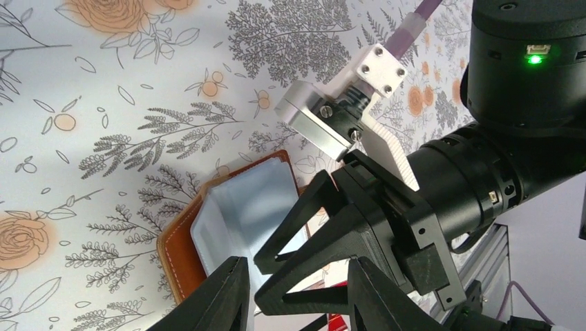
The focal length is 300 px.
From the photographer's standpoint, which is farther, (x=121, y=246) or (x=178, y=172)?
(x=178, y=172)

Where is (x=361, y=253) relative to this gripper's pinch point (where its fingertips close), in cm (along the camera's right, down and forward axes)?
(3.1, 0.9, 5.1)

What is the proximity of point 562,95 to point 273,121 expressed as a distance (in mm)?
182

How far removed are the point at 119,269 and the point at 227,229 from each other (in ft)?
0.225

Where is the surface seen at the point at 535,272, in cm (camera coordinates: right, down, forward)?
(56.3, 25.1, 69.1)

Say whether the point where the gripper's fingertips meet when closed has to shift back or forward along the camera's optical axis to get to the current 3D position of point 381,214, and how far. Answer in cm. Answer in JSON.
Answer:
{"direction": "forward", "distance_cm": 4.6}

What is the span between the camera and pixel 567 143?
15.3 centimetres

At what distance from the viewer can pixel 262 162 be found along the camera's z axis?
9.33 inches

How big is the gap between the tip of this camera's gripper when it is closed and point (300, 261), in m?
0.064

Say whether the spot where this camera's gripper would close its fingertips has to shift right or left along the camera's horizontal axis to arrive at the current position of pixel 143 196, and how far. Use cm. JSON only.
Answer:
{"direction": "left", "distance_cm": 9.7}

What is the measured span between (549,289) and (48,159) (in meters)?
0.935

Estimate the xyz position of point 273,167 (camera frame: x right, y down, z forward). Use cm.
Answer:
(-1.6, 0.3, 23.8)

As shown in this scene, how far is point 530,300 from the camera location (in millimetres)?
712

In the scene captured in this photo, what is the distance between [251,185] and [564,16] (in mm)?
187

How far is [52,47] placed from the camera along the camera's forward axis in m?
0.156

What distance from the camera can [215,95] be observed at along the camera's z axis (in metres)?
0.217

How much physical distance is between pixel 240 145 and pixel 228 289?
16.6cm

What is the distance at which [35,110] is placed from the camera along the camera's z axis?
0.152 metres

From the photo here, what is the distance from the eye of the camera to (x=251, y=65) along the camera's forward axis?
0.236 meters

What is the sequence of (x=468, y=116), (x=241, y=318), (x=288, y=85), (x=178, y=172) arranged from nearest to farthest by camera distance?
(x=241, y=318)
(x=178, y=172)
(x=288, y=85)
(x=468, y=116)

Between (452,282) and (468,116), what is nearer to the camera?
(452,282)

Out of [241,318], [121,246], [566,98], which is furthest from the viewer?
[121,246]

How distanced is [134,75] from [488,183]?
0.211 metres

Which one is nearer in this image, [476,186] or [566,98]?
[566,98]

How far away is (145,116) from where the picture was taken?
0.186m

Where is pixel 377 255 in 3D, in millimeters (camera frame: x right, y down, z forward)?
(40, 44, 145)

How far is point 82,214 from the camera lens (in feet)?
0.546
